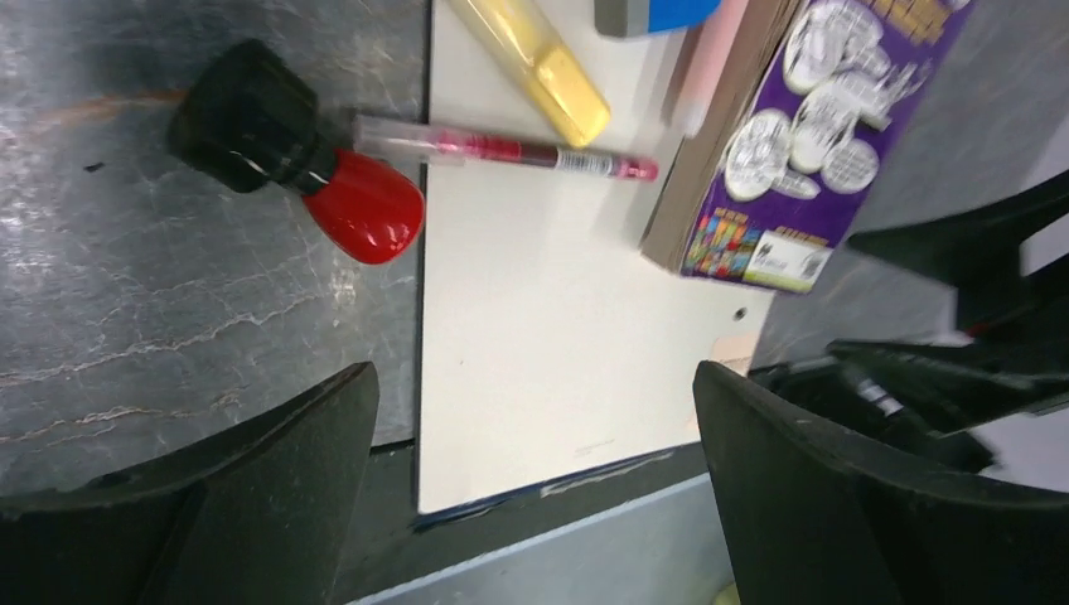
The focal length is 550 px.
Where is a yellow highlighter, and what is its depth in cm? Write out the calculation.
Pixel: (513, 30)
Opposite edges: (513, 77), (558, 38)
Size in pixels = √((558 − 513)² + (77 − 38)²) = 60 px
Physical size ≈ 2.2 cm
Depth = focal length × physical size ÷ size in pixels = 550 × 2.2 ÷ 60 = 20.2 cm
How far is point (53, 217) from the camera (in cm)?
16.3
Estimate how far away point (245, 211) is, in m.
0.192
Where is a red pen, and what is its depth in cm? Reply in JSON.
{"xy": [383, 138], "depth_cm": 19.5}
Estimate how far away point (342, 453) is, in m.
0.119
